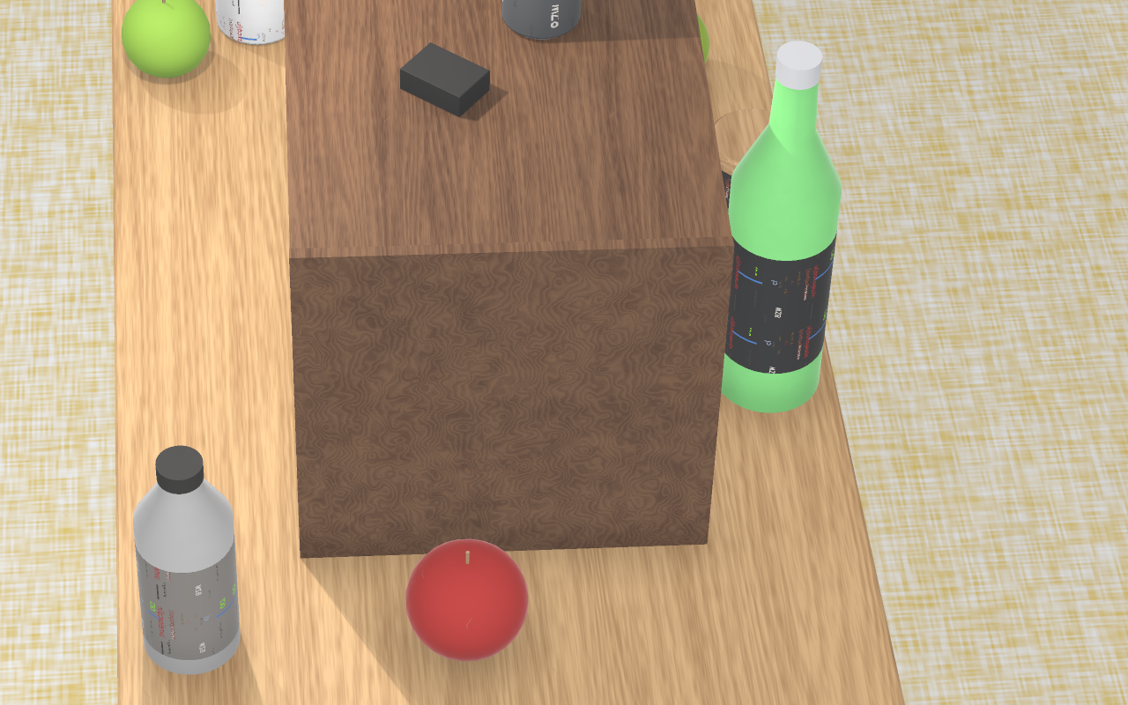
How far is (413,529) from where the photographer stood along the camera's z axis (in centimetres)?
230.2

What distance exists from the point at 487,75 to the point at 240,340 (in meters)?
0.348

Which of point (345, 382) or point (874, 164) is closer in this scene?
point (345, 382)

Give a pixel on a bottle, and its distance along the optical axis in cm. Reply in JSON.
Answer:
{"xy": [186, 567], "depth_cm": 216.5}

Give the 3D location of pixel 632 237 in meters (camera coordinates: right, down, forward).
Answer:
(0.043, -0.072, 2.139)

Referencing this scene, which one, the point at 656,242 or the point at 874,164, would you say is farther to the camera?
the point at 874,164

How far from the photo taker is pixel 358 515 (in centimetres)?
228.8

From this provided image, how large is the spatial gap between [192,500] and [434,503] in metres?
0.202

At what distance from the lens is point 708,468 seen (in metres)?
2.281

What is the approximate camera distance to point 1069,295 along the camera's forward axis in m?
3.512

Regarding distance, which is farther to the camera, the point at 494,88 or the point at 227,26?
the point at 227,26

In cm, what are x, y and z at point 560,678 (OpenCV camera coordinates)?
(-0.2, 21.6, 224.8)

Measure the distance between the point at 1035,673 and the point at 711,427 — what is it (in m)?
0.993

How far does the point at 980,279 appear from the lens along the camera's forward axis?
3525 mm

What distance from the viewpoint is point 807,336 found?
2.381 metres

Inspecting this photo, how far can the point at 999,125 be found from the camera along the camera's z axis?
3.697 meters

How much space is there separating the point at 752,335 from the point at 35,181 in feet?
4.606

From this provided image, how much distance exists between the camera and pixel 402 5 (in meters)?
2.293
